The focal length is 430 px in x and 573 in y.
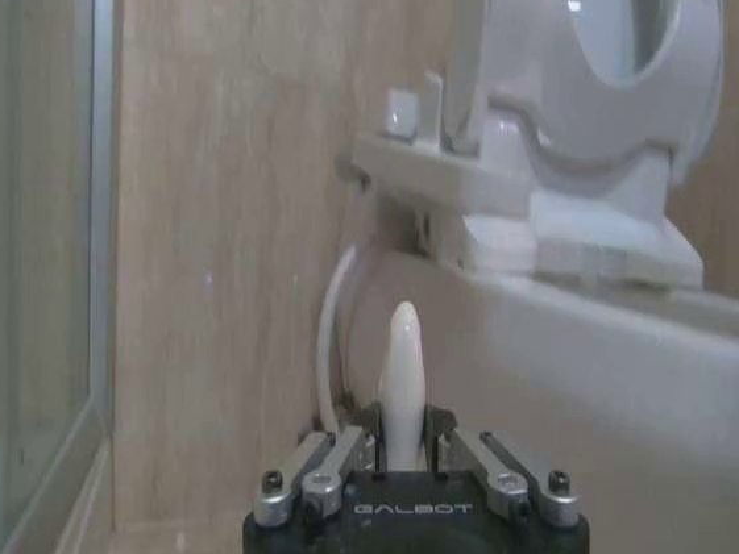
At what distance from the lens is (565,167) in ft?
1.797

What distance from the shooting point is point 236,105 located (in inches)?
24.61

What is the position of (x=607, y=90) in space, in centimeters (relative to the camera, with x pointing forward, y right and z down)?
(51.8, 29.5, -17.4)

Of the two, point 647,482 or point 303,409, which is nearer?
point 647,482

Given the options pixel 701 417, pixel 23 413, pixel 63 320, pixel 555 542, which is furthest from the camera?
pixel 63 320

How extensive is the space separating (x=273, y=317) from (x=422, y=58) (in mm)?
422

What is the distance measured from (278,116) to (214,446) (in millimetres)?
392

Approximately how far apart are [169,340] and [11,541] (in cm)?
25.5

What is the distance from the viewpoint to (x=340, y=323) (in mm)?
650

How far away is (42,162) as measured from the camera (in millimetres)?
458

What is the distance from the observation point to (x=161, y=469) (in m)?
0.631

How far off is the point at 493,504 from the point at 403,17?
723mm

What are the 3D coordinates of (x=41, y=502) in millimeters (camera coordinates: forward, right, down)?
(417, -317, 164)

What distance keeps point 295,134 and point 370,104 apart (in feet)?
0.457

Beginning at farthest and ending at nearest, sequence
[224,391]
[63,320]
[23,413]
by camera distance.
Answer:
[224,391] > [63,320] > [23,413]

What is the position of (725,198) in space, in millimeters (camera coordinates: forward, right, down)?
(777, 672, -113)

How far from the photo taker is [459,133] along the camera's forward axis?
1.606 ft

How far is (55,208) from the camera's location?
49.4cm

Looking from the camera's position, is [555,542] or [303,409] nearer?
[555,542]

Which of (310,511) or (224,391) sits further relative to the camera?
(224,391)

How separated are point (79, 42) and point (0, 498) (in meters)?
0.375

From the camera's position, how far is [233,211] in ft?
2.051

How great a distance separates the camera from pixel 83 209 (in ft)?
1.739
